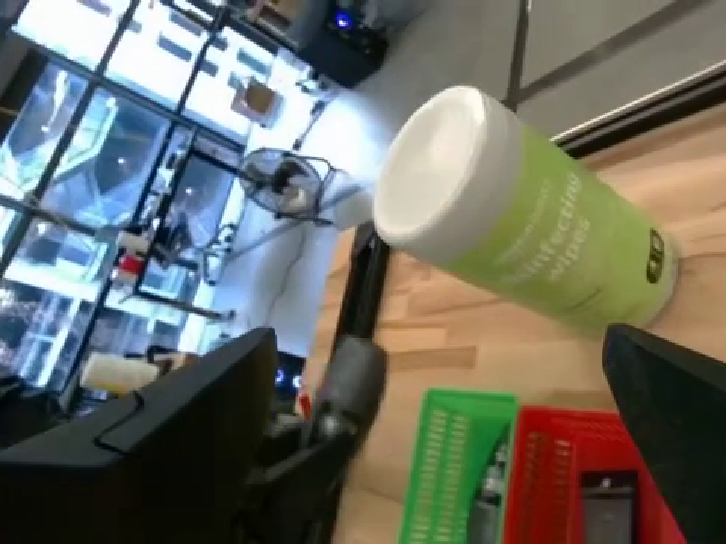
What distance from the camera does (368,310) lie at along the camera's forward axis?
695 millimetres

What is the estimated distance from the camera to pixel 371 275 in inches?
28.20

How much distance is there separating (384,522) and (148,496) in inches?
20.62

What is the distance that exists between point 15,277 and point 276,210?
2.10 meters

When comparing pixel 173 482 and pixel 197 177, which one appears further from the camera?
pixel 197 177

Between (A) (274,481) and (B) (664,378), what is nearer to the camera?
(B) (664,378)

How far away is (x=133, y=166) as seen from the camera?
14.111 ft

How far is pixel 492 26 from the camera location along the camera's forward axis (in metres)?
2.38

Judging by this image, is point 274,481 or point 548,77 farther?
point 548,77

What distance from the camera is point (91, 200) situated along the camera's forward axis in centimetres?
415.8

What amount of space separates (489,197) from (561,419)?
18.1 cm

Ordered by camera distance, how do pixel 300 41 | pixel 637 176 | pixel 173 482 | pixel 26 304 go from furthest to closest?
pixel 26 304, pixel 300 41, pixel 637 176, pixel 173 482

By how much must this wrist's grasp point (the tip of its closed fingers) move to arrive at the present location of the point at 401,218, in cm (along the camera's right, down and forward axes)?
(0.3, -5.0, 18.7)

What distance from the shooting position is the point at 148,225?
168.13 inches

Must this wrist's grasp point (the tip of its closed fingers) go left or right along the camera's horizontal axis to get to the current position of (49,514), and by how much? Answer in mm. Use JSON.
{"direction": "left", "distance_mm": 51}

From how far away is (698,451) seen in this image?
0.265 ft

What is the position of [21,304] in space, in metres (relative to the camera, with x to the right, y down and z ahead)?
(-2.571, 0.245, 3.940)

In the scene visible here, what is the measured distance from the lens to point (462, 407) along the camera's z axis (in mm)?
437

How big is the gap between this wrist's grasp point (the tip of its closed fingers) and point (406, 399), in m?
0.48

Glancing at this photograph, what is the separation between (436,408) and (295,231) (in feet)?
10.61

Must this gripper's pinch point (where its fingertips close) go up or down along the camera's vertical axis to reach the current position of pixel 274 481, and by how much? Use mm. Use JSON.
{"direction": "down", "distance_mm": 113}

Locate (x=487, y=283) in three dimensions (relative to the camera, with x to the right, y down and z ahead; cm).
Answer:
(8.0, 0.7, 31.0)

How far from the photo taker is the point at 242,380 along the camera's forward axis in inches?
3.61

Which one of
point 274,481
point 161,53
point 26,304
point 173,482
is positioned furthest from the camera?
point 161,53

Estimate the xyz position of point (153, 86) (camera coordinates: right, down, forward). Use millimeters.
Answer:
(-1789, -1594, 4379)

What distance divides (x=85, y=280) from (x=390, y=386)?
13.697 ft

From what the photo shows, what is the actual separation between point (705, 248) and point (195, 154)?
4.59 m
